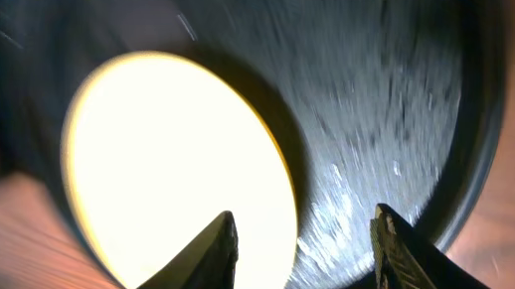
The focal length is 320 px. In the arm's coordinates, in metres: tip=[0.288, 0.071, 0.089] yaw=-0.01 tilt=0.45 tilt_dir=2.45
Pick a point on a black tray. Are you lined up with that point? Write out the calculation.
Black tray: at (344, 27)
Spot straight below the gripper: (355, 154)
Error right in the picture ≈ -0.008 m
Error up in the picture ≈ 0.069 m
Picture right, in the arm's axes = (cos(yaw), sin(yaw)) = (cos(-0.01), sin(-0.01)) = (1.000, -0.010)
Picture up, in the arm's axes = (-sin(yaw), cos(yaw)) = (0.010, 1.000)
Move = error right * picture right + error up * picture up = -0.008 * (1.000, -0.010) + 0.069 * (0.010, 1.000) = (-0.007, 0.069) m
Goal = tip + move = (0.288, 0.071) + (-0.007, 0.069) = (0.281, 0.140) m
Length of the move = sqrt((-0.007)^2 + 0.069^2) = 0.069 m
Lined up (within 0.02 m)? 0.069 >= 0.02, so no
